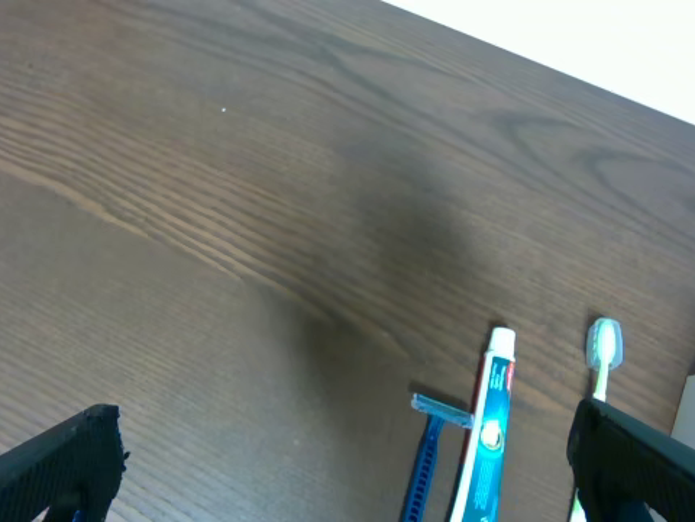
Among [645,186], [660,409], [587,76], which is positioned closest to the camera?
[660,409]

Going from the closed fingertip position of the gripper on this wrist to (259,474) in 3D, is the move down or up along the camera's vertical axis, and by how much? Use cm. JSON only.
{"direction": "down", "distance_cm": 10.5}

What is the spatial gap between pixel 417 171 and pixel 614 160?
0.196 metres

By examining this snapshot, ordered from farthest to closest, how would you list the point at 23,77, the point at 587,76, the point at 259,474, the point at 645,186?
the point at 587,76, the point at 645,186, the point at 23,77, the point at 259,474

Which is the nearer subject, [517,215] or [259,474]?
[259,474]

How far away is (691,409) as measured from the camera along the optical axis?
34.3 cm

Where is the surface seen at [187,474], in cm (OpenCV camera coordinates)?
(-10.3, 13.7, 29.7)

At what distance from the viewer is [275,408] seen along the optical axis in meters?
0.321

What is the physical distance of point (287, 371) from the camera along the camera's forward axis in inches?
13.04

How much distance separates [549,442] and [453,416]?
0.259 feet

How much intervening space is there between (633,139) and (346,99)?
0.284 metres

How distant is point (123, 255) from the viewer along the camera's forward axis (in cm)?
35.1

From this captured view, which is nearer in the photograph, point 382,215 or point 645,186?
point 382,215

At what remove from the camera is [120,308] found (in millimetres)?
335

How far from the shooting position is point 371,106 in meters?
0.441

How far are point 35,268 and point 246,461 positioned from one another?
0.686 feet

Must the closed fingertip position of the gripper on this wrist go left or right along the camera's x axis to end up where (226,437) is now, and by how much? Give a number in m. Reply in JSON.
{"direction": "left", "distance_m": 0.077}

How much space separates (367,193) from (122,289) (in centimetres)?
20.7

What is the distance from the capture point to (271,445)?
310 mm

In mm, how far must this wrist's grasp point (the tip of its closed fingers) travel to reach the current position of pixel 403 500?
248

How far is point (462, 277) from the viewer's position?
37.9 centimetres

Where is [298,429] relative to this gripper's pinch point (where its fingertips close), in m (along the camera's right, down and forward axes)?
(-0.030, 0.080, 0.222)

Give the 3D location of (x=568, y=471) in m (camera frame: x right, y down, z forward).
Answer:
(0.153, 0.146, 0.327)

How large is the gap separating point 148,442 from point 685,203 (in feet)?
1.625

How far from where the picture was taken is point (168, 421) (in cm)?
30.8

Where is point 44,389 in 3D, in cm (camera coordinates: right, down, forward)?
(-20.3, 8.5, 30.6)

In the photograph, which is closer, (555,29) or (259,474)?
(259,474)
